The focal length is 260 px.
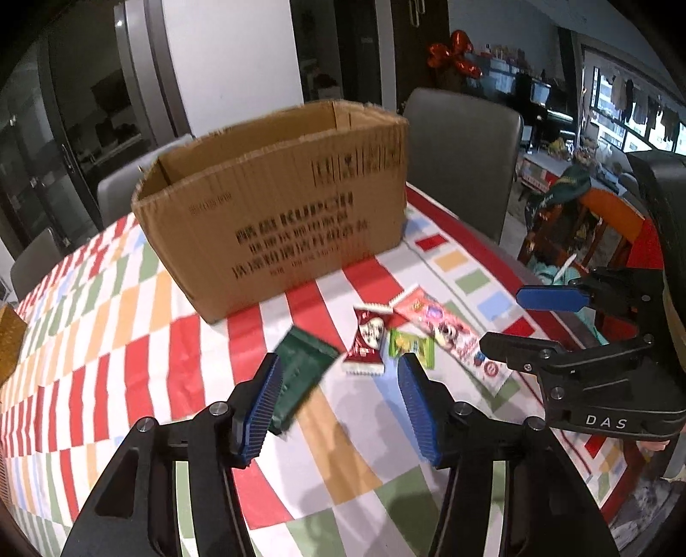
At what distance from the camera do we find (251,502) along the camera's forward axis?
13.8 cm

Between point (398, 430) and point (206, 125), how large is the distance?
137.5 cm

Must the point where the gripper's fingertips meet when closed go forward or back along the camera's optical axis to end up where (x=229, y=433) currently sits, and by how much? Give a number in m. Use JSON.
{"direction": "back", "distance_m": 0.062}

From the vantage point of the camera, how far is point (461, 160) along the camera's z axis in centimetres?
57.4

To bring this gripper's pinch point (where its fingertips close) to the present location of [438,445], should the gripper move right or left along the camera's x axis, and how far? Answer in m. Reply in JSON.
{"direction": "right", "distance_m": 0.029}

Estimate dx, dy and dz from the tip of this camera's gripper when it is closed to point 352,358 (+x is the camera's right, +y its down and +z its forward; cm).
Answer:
(1.0, 1.7, 6.8)

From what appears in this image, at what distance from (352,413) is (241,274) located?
0.146m

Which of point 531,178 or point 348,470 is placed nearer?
point 348,470

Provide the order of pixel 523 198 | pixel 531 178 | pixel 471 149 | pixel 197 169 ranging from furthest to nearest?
pixel 523 198 > pixel 531 178 > pixel 471 149 > pixel 197 169

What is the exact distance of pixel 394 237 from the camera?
0.904 feet

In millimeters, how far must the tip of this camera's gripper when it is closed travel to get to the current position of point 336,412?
77

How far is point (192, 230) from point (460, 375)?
235 millimetres

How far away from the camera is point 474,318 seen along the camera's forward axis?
22.3cm

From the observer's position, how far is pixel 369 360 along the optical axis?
0.199 m

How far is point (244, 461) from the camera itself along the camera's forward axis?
63mm

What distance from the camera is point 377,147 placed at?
18.5 centimetres

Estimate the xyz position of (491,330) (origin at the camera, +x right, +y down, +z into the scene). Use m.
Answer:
(0.140, 0.036, 0.213)

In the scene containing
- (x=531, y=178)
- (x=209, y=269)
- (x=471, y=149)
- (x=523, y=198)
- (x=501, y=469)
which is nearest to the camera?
(x=501, y=469)

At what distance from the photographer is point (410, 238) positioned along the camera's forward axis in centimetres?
30.1

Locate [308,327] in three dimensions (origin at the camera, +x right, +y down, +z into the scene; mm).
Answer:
(-29, 33, 235)

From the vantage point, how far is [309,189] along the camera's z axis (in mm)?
189

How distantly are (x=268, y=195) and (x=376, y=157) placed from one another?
9.1 cm

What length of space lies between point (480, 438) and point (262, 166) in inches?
7.34

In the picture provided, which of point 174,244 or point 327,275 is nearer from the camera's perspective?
point 174,244

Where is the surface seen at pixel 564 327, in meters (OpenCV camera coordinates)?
(0.236, 0.038, 0.200)

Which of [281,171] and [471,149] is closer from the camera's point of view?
[281,171]

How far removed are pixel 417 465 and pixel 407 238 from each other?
0.240m
